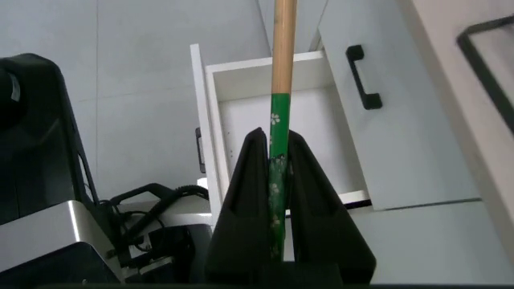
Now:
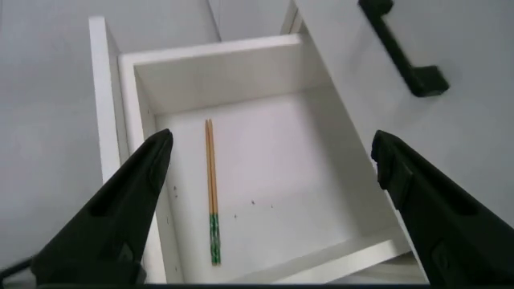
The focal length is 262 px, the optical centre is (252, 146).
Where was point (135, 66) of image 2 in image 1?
[213, 73]
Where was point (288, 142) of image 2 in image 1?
[311, 125]
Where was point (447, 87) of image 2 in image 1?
[381, 105]
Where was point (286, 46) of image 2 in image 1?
[312, 60]
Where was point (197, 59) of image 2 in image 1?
[251, 68]
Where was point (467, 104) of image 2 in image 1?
[388, 115]
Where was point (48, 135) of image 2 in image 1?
[134, 108]
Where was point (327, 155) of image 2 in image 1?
[338, 136]
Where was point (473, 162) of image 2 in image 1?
[389, 144]
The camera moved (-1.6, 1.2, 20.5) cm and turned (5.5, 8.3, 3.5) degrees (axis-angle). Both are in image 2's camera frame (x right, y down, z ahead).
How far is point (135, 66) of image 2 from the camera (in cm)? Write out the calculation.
Match in image 1: (213, 73)
Lens distortion: small
Without the rotation = (213, 73) rotated by (-5.5, -8.3, -3.5) degrees = (171, 101)
Shift in x = 171 - 135 = 36 px
Pixels from centre = 171 - 252 = -81 px
Depth = (focal length * move right - pixels from centre * move ahead) / shift = (262 * (-1.6) - (-81) * 20.5) / 36 = (-419.2 - (-1660.5)) / 36 = 1241.3 / 36 = 34.5 cm
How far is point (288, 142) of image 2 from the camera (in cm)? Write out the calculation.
Match in image 1: (311, 125)
Lens distortion: small
Without the rotation = (311, 125) rotated by (-5.5, -8.3, -3.5) degrees = (271, 148)
Shift in x = 271 - 288 = -17 px
Pixels from centre = 271 - 252 = 19 px
Depth = (focal length * move right - pixels from centre * move ahead) / shift = (262 * (-1.6) - 19 * 20.5) / (-17) = (-419.2 - 389.5) / (-17) = -808.7 / (-17) = 47.6 cm
